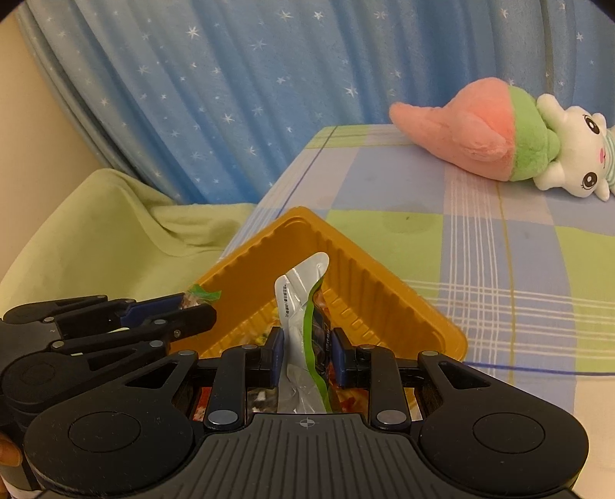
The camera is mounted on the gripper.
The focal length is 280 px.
the depth at pixel (335, 220)? Measure in centimetres. Number only.
Answer: 36.7
Estimate the extra distance from the camera to pixel (333, 288) compared with pixel (286, 425). Measure in centimetres. Number only.
Answer: 23.8
the camera and pixel (98, 86) more than 150 centimeters apart? Reply YES or NO.
Answer: NO
Estimate the true distance between pixel (98, 86) and pixel (335, 220). Measure in centimetres. Number only.
Answer: 100.2
